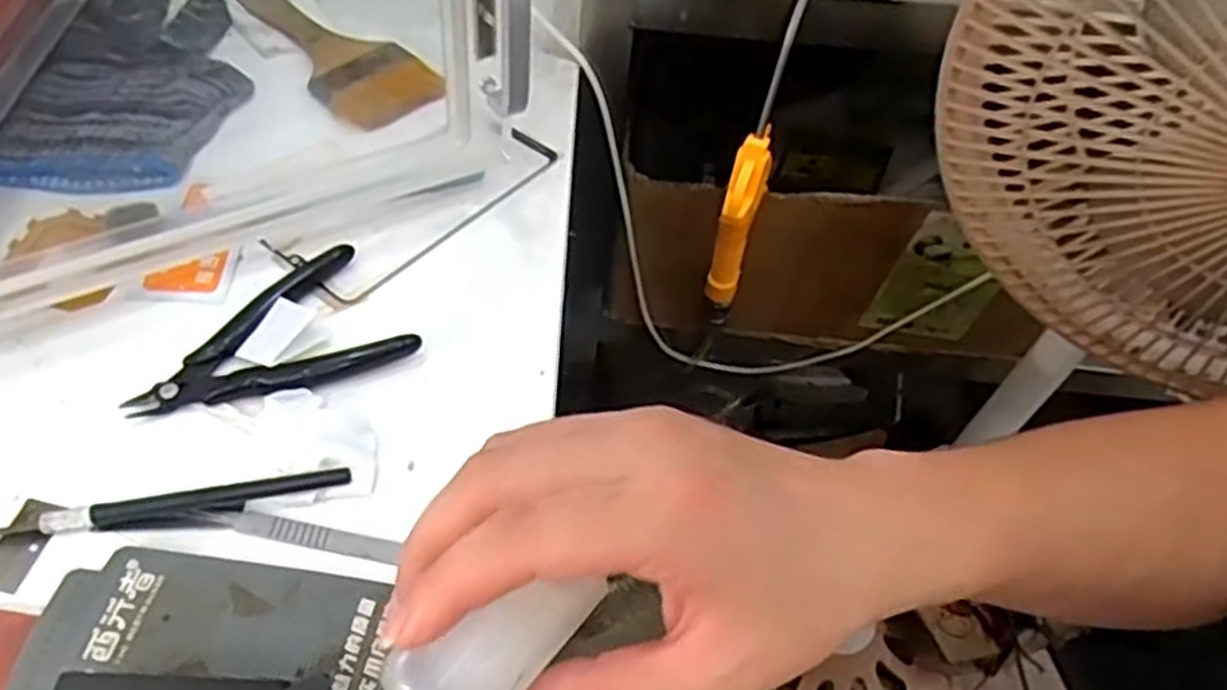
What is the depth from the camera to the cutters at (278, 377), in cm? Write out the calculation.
Opposite edges: (121, 409), (420, 338)
Physical size across the view ~ 13.3 cm
Size in the image = sqrt((420 - 121)**2 + (409 - 338)**2) = 307 px
Focal length ~ 850 px
Distance = focal length * physical size / size in the image = 850 * 13.3 / 307 = 36.8 cm
